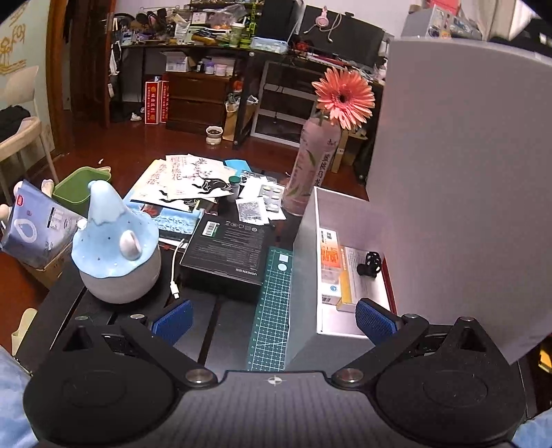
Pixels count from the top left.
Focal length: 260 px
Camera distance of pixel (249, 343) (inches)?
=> 10.9 inches
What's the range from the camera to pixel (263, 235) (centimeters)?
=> 34.8 centimeters
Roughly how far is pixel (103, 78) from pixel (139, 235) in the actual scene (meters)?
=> 2.026 meters
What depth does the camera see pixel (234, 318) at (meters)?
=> 0.297 meters
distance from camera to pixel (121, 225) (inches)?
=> 8.7 inches
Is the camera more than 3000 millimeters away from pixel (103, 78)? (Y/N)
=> N
